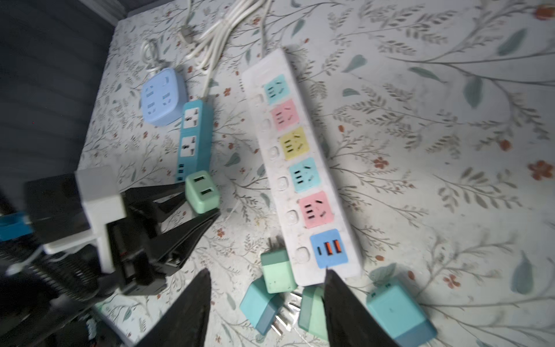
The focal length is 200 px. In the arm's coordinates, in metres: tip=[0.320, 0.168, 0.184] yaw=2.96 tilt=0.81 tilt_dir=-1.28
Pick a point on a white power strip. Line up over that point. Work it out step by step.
White power strip: at (318, 236)
Where the gripper would land: (320, 243)
Error right in the image ≈ 0.000 m
Error up in the image ≈ 0.008 m
Image right, in the arm's axes = (cos(yaw), sin(yaw)) = (cos(2.96), sin(2.96)) = (-0.984, 0.181)
Image up, in the arm's axes = (-sin(yaw), cos(yaw)) = (-0.181, -0.984)
Move = error right × image right + error up × image up = 0.000 × (-0.984, 0.181) + 0.008 × (-0.181, -0.984) = (-0.001, -0.008) m
Target = tip + move = (0.320, 0.168) + (-0.001, -0.008) = (0.319, 0.160) m
Distance to move = √((-0.001)² + (-0.008)²) = 0.008 m
Already lined up (within 0.02 m)? 0.008 < 0.02, so yes
